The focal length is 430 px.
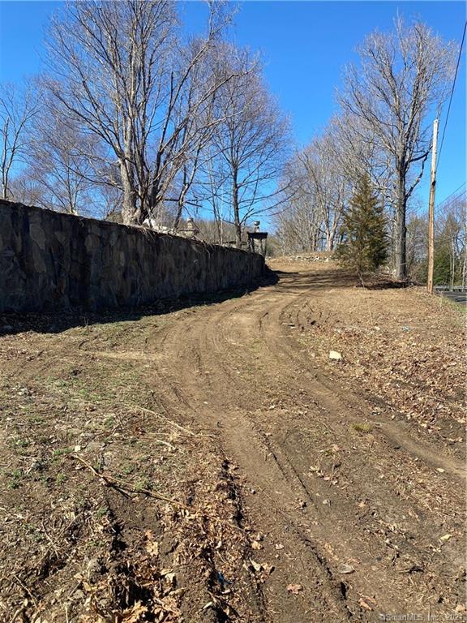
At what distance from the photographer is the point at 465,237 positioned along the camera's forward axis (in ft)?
185

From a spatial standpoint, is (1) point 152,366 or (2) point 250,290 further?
(2) point 250,290

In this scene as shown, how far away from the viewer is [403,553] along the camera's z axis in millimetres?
2664

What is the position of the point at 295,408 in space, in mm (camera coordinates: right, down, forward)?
(697, 1089, 4867)

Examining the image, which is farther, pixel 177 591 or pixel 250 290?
pixel 250 290

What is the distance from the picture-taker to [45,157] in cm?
2262

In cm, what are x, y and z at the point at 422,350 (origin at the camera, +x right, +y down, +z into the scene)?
(311, 63, 712)

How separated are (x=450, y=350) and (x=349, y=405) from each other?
2933 millimetres

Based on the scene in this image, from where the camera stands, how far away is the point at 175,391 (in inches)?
202

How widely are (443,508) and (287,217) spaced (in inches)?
2065

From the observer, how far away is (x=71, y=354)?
20.1 feet

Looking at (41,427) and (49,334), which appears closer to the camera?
(41,427)

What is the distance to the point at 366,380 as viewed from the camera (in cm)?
604

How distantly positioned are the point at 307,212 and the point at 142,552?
161 feet

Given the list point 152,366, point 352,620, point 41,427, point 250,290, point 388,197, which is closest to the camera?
point 352,620

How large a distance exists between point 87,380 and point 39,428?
57.7 inches

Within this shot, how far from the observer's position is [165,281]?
12297mm

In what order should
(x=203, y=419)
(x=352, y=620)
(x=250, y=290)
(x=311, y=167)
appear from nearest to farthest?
(x=352, y=620) < (x=203, y=419) < (x=250, y=290) < (x=311, y=167)

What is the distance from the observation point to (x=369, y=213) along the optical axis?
16203mm

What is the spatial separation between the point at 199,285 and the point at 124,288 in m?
4.51

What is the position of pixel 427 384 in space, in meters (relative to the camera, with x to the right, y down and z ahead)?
(2.57, 0.96, 5.73)

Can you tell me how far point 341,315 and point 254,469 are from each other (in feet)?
25.2

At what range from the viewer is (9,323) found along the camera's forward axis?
709 cm
